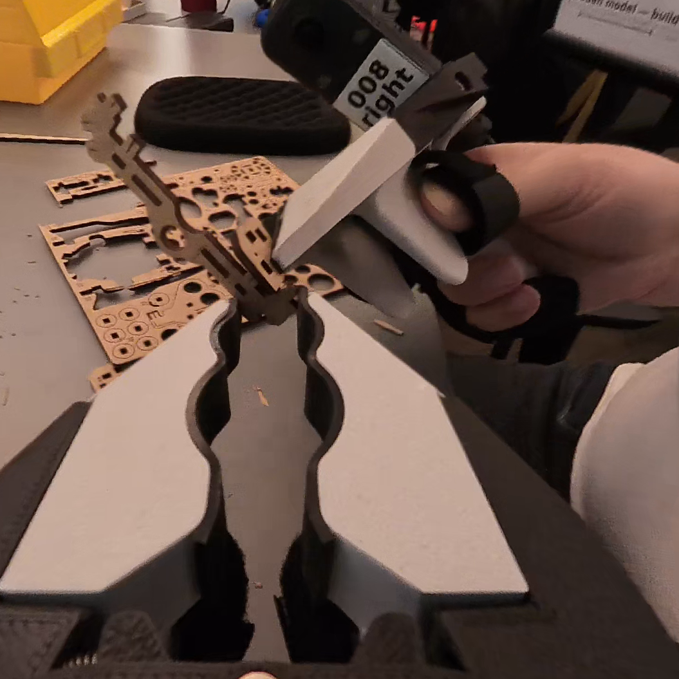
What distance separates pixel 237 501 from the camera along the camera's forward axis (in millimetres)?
200

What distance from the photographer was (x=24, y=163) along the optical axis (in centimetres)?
36.0

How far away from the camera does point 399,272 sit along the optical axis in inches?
8.22

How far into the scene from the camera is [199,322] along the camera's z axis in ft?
0.380

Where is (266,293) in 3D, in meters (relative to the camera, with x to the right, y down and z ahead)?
(-0.022, -0.013, 0.142)

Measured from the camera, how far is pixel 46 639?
5.5cm

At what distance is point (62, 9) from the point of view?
54.2 cm

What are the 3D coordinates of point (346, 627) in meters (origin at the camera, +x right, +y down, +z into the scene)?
(0.001, 0.096, 0.175)

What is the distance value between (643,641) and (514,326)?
0.582 feet

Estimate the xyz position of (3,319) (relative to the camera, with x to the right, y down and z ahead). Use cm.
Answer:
(-17.5, -1.1, 24.7)

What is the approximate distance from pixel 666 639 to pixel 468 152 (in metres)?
0.208

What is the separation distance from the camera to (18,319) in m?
0.249

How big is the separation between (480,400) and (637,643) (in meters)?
0.353

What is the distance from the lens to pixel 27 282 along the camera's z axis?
270 millimetres

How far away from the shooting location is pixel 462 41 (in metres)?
1.171
